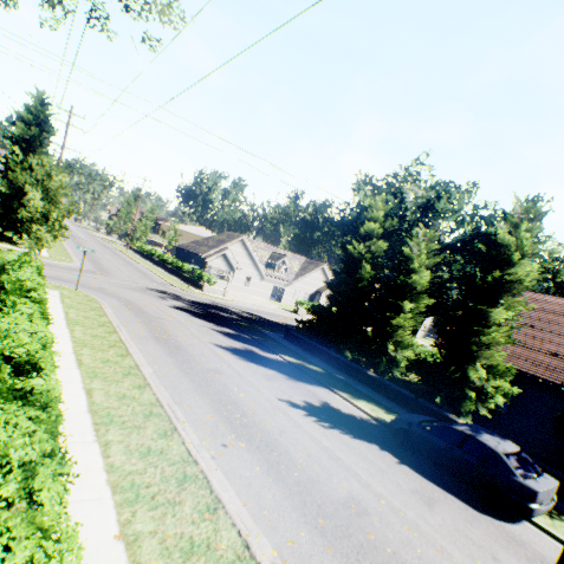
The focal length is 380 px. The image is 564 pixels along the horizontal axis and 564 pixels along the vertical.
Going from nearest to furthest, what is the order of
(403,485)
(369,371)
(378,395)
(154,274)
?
1. (403,485)
2. (378,395)
3. (369,371)
4. (154,274)

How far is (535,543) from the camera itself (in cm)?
920

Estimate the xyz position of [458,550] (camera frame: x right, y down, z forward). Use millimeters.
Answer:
(3791, 5810, 7797)

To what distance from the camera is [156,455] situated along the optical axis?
7.57 metres

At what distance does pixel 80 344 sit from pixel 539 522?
15063 mm

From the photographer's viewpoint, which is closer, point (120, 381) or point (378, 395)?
point (120, 381)

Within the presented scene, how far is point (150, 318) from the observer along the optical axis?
20.4 m

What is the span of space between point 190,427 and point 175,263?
42188 millimetres

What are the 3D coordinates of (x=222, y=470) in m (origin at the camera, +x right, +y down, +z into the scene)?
(-1.33, 4.23, 8.03)

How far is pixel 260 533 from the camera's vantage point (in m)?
6.39

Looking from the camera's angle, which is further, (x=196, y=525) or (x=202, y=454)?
(x=202, y=454)

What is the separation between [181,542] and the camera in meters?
5.48

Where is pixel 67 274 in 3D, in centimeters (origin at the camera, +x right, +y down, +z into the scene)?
(-1473, -39, 2546)

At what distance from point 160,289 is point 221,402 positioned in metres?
22.4

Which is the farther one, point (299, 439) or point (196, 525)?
point (299, 439)

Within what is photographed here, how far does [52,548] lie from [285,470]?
5.86m

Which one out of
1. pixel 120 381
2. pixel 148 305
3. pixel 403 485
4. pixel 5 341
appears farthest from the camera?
pixel 148 305

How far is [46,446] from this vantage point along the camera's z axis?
4458mm

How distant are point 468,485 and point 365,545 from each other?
5.61 meters

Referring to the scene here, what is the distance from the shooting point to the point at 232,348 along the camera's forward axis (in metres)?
19.4

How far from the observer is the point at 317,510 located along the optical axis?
25.1 feet

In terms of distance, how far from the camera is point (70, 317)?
1551cm

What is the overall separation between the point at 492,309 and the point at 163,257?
148 feet
